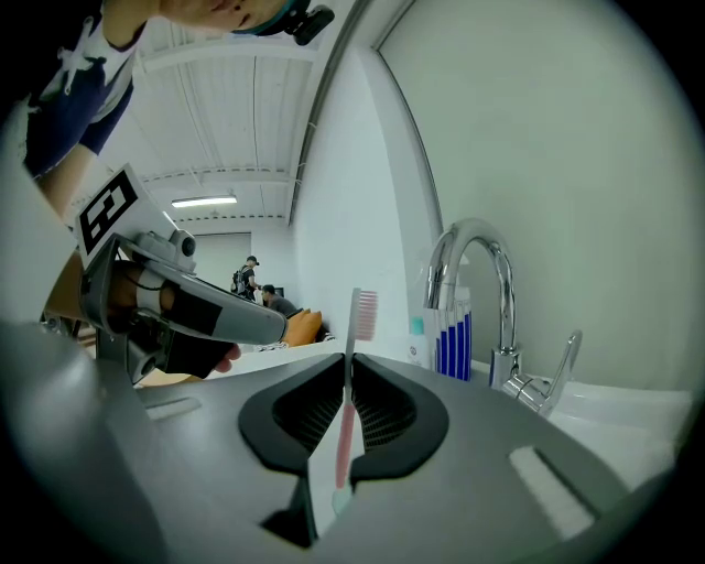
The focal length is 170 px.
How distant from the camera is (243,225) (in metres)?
3.887

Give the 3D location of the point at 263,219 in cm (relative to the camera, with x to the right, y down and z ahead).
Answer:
(-238.3, -157.4, 406.7)

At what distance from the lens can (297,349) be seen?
51.7cm

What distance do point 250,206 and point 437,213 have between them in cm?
430.6

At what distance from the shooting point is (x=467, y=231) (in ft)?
0.395

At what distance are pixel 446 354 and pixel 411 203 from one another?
424 millimetres

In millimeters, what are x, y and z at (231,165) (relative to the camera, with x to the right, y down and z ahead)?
(-1932, -1808, 2028)

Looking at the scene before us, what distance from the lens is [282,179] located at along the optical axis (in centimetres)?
246.7

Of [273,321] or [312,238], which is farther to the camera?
[312,238]

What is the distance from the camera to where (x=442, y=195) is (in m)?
0.469

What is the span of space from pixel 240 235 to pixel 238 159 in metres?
2.448

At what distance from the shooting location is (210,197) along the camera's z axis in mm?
2170

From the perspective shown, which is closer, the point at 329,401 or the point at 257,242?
the point at 329,401

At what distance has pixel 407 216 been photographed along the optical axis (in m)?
0.453

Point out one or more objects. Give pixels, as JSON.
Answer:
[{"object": "toothbrush", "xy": [346, 413]}]

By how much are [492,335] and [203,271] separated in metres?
5.378

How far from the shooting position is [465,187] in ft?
1.284

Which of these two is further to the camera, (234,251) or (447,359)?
(234,251)
